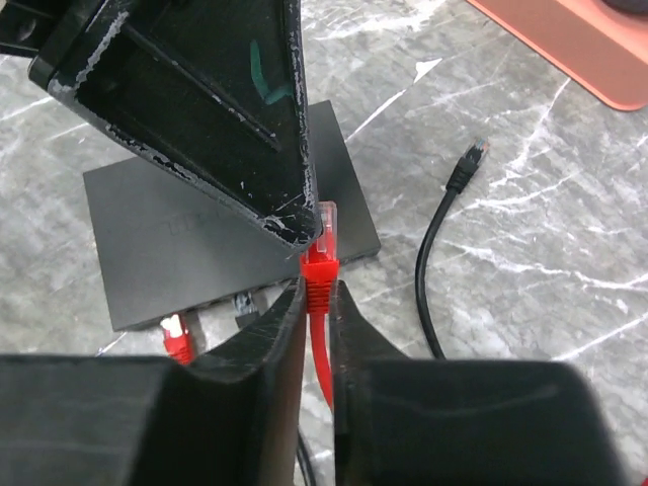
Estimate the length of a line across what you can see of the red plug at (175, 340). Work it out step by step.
Actual size ≈ 1.4 cm
Opposite edges: (164, 343), (189, 337)
Size in pixels = √((189 - 164)² + (343 - 337)²) = 26 px
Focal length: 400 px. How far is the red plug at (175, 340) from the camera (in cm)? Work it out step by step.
Depth = focal length · actual size / size in pixels = 400 · 1.4 / 26 = 21.5 cm
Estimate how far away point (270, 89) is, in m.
0.114
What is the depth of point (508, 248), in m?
0.253
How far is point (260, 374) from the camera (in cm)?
6.5
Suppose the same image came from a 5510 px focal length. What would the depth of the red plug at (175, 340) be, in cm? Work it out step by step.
Depth = focal length · actual size / size in pixels = 5510 · 1.4 / 26 = 296.7 cm
